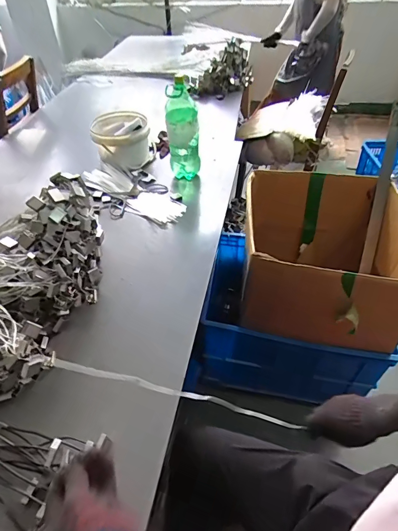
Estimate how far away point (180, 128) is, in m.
1.091
